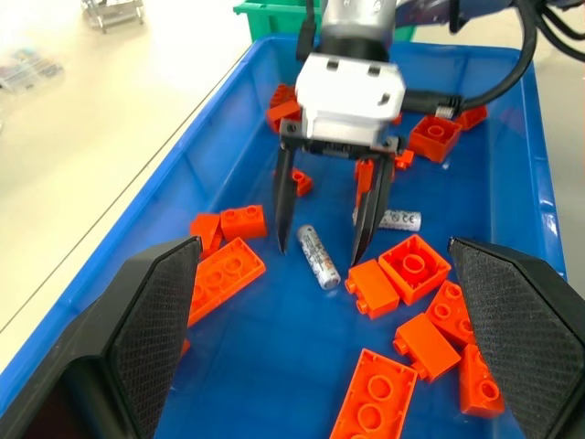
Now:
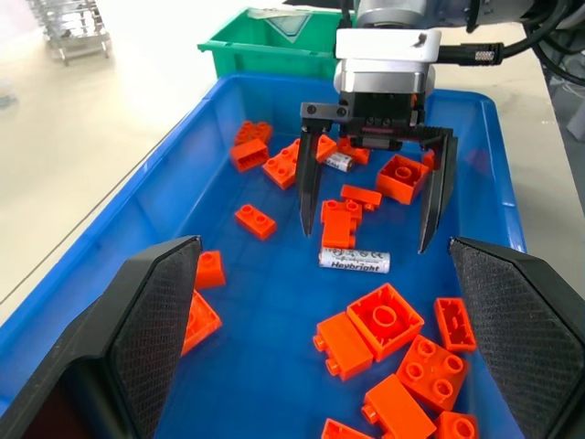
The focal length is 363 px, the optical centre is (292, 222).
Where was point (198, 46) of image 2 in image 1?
[234, 8]
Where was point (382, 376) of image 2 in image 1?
[412, 315]
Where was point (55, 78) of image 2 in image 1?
[95, 45]
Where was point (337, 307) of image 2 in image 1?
[369, 256]
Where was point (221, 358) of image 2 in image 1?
[266, 299]
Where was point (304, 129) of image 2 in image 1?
moved
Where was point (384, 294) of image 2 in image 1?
[412, 244]
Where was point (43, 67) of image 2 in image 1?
[83, 35]
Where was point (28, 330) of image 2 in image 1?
[105, 268]
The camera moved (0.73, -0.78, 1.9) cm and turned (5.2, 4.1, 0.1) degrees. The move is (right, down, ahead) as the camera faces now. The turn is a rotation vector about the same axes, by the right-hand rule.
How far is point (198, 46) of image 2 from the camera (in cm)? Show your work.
Same point in image 1: (234, 8)
Lens distortion: small
With the camera's turn undone = (234, 8) rotated by (-5.2, -4.1, -0.1) degrees = (210, 48)
Disparity in x = 210 − 198 = 12 px
Pixels from centre = 210 − 292 = -82 px
Depth = (focal length × move right − pixels from centre × move ahead) / disparity = (363 × 0.73 − (-82) × 1.9) / 12 = (264.99 − (-155.8)) / 12 = 420.79 / 12 = 35.1 cm
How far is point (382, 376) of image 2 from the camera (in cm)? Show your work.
Same point in image 1: (412, 315)
Lens distortion: small
With the camera's turn undone = (412, 315) rotated by (-5.2, -4.1, -0.1) degrees = (387, 348)
Disparity in y = 348 − 376 = -28 px
Pixels from centre = 348 − 222 = 126 px
Depth = (focal length × move down − pixels from centre × move ahead) / disparity = (363 × (-0.78) − 126 × 1.9) / (-28) = (-283.14 − 239.4) / (-28) = -522.54 / (-28) = 18.7 cm
